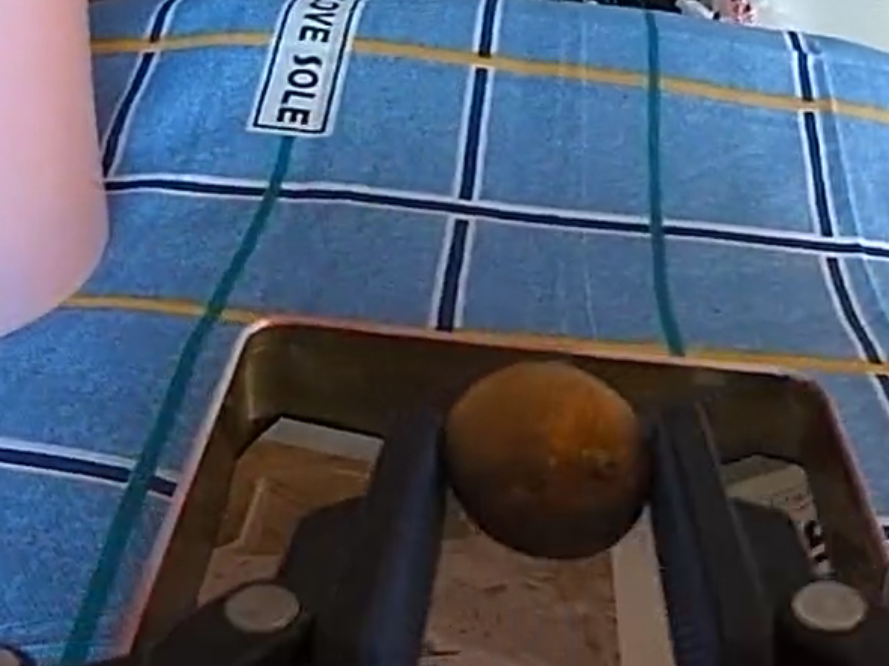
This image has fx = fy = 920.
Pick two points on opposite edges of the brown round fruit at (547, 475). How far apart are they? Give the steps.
Physical size ≈ 2.7 cm
Endpoints: (547, 358), (547, 561)
Size in the image = 561 − 358 = 203 px
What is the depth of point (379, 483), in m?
0.100
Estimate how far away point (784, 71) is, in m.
0.436
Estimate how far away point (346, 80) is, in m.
0.392
